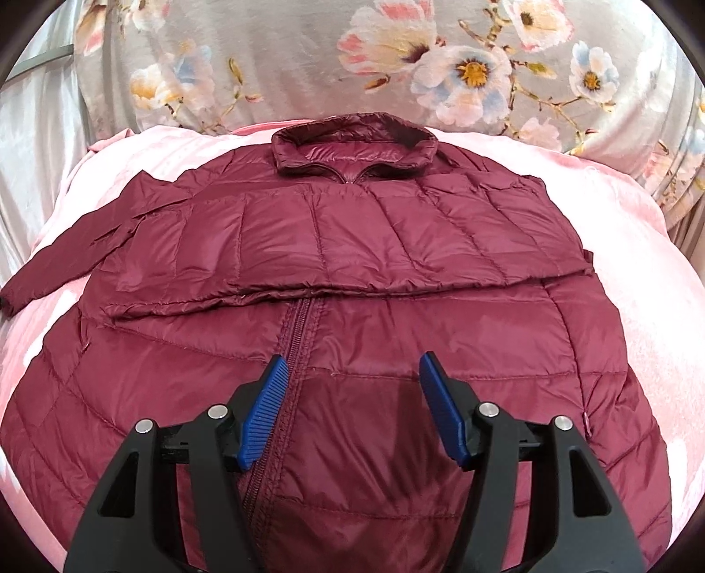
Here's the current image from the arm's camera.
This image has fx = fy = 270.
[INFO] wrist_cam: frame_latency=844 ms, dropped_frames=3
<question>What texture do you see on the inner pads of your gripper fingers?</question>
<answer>Fine parallel ridges</answer>
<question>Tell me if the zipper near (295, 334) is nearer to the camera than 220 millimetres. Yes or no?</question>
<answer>Yes</answer>
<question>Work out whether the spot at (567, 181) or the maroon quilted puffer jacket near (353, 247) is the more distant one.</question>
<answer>spot at (567, 181)</answer>
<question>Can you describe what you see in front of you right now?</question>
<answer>A shiny maroon quilted jacket is laid out on a pale pink, fabric-covered surface, with its upper part folded down over the rest. Behind it hangs a greyish cloth printed with large flowers. My two black gripper fingers with blue pads reach in from the bottom of the view.</answer>
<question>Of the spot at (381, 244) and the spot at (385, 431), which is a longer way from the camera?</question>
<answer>spot at (381, 244)</answer>
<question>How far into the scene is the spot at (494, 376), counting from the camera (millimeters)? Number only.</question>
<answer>118</answer>
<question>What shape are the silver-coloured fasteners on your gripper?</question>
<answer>Round</answer>
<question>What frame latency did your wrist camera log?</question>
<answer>844 ms</answer>
